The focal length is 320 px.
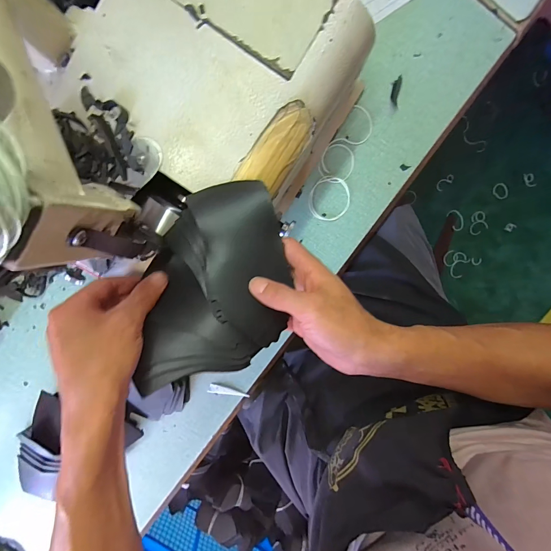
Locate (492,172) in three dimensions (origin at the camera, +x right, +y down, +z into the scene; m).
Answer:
(0.943, -0.449, 1.379)

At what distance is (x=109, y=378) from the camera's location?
23.6cm

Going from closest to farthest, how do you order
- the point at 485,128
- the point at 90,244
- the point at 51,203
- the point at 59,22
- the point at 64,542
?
the point at 51,203, the point at 90,244, the point at 64,542, the point at 59,22, the point at 485,128

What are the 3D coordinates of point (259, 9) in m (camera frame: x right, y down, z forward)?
(-0.014, -0.238, 0.283)

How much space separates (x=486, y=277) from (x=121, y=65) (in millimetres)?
1560

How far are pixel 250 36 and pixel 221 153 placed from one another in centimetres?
10.6

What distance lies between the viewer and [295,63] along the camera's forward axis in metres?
0.29

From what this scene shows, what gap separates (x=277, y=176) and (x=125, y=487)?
30.1 cm

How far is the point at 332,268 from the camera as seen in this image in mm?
457

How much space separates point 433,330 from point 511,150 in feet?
5.00

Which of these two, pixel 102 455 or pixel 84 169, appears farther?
pixel 84 169

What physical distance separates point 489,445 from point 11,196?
377mm

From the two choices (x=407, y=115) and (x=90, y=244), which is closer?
(x=90, y=244)

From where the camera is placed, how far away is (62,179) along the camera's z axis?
185 millimetres

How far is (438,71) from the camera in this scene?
16.93 inches

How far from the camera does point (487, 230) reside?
1364 millimetres

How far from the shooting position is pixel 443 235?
1.35 meters

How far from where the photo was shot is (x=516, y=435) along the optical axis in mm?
290

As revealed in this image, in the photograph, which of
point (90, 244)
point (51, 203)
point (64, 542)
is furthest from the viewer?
point (64, 542)

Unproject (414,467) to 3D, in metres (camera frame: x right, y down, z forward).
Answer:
(0.103, 0.142, 0.235)

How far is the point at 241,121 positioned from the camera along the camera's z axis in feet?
0.95

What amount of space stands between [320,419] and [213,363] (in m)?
0.19

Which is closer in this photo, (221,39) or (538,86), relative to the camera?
(221,39)
